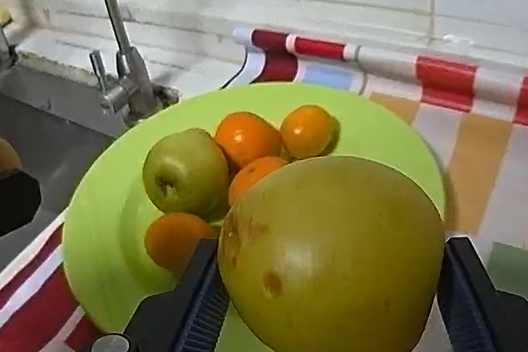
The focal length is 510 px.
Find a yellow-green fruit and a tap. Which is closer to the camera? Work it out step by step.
Yellow-green fruit: pixel (333, 245), depth ~ 9.0 cm
Tap: pixel (129, 91), depth ~ 39.1 cm
Depths: 9.0 < 39.1
Closer to the camera: yellow-green fruit
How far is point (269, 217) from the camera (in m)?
0.095
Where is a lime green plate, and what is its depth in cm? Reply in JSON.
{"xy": [111, 272], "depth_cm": 24.7}
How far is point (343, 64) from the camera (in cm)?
38.3
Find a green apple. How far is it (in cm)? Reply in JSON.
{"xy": [185, 175], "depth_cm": 26.5}
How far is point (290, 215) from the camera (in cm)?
9.4
